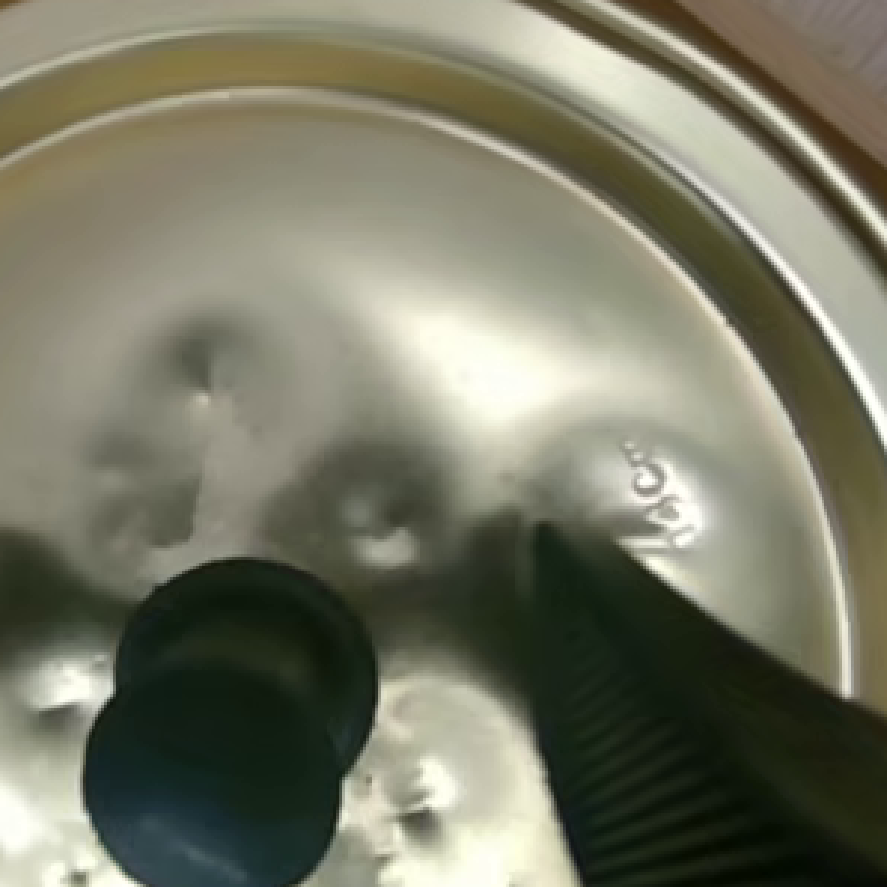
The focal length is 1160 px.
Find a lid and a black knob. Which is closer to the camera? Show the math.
Lid: at (334, 251), depth ≈ 13.2 cm
Black knob: at (227, 736), depth ≈ 10.0 cm
Compare the depths: 10.0 < 13.2
Answer: black knob
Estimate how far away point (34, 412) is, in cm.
13.2
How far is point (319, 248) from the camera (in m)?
0.132
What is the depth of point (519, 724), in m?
0.125
